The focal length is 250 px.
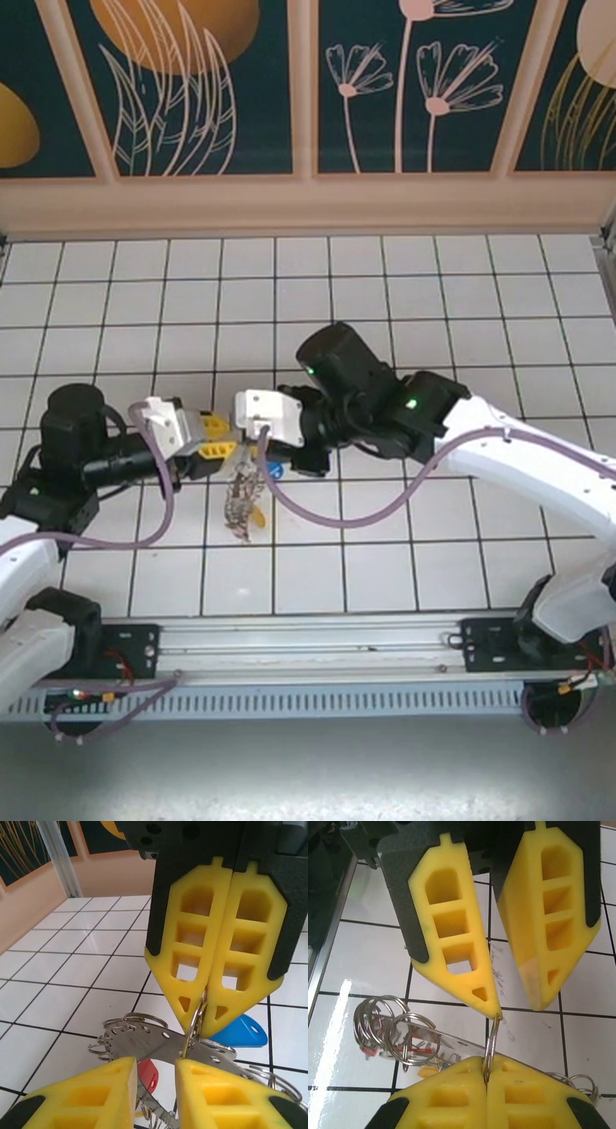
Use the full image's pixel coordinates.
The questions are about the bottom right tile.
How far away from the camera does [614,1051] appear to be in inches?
12.41

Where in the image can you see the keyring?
[493,1039]

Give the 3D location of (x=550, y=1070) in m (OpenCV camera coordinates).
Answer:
(0.107, 0.116, 0.296)

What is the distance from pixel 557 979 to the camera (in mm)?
91

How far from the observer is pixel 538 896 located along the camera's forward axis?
0.275 ft

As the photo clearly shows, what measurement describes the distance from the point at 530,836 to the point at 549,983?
50mm

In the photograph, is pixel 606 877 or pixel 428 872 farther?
pixel 606 877

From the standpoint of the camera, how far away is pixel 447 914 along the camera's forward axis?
0.083 meters

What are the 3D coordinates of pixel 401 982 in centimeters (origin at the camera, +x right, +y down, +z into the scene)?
(-7.4, 0.9, 31.7)

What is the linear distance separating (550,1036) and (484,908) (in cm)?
20.6

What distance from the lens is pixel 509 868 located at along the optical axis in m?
0.102

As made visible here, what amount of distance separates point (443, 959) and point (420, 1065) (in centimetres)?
21.3

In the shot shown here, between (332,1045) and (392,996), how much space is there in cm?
8.0

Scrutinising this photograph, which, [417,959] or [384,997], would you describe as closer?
[417,959]

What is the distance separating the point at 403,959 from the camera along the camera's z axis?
1.080ft

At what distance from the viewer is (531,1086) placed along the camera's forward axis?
6.9cm

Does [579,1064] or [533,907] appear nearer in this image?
[533,907]

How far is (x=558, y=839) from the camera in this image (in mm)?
80
